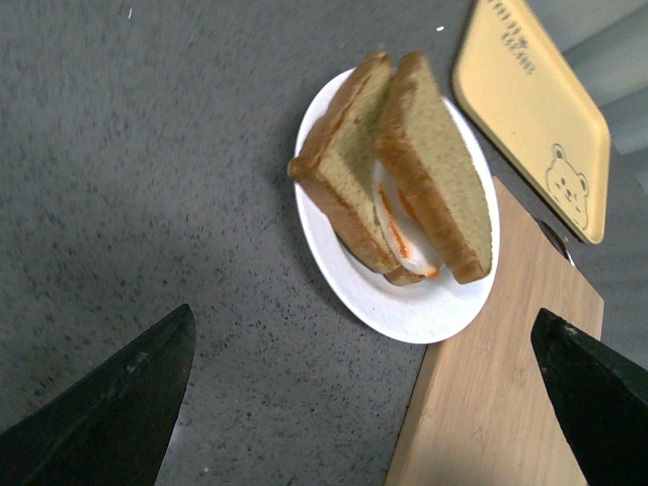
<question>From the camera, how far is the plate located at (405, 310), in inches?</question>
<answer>about 10.7 inches</answer>
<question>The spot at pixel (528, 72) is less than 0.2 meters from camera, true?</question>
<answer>no</answer>
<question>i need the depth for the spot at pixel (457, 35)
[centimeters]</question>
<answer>about 42.4 centimeters</answer>
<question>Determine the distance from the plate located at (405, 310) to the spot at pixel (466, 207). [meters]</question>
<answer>about 0.079 meters</answer>
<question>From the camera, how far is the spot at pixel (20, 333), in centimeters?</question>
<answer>about 17.1 centimeters</answer>
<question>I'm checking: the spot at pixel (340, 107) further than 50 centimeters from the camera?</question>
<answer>no</answer>
